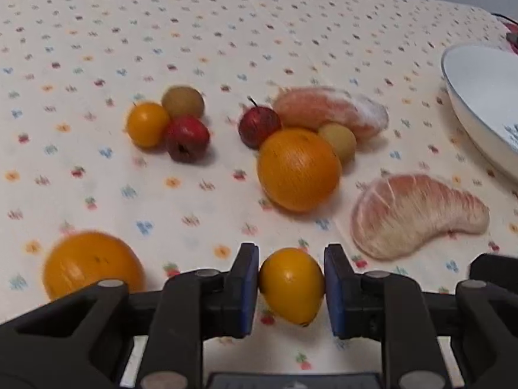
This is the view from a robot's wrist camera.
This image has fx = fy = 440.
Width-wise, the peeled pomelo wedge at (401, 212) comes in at 38 mm.
